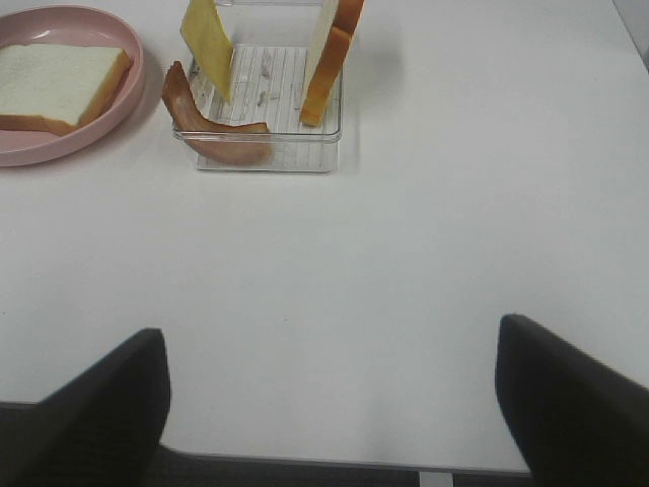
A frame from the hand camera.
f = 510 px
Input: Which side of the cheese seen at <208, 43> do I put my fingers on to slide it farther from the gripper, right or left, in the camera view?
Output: Right
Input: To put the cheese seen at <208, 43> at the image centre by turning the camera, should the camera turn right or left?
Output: Left
